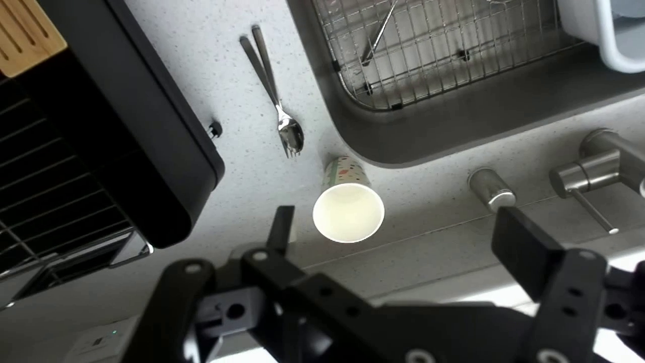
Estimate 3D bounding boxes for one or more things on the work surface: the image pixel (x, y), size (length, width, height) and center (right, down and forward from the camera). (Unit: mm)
- paper cup: [347, 209], [87, 84, 109], [33, 14, 509] mm
- metal fork: [291, 133], [165, 31, 28], [-65, -113, 487] mm

